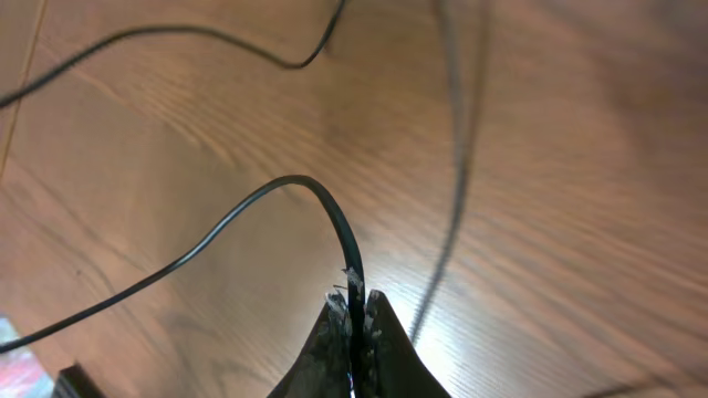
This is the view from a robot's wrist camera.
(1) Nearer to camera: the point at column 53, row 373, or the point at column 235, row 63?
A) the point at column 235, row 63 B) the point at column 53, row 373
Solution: A)
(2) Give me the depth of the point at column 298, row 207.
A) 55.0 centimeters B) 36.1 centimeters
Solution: B)
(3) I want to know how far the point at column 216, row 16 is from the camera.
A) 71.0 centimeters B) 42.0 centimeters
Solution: B)
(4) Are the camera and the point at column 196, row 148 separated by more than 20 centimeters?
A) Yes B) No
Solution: A)
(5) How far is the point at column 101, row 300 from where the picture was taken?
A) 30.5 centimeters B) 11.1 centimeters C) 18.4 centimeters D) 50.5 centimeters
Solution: D)
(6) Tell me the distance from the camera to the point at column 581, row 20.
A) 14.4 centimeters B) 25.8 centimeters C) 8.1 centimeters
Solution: B)
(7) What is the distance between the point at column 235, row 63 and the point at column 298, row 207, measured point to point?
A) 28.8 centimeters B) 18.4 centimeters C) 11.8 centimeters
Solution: B)
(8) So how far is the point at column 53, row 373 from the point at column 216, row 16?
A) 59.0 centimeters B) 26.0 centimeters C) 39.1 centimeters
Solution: A)
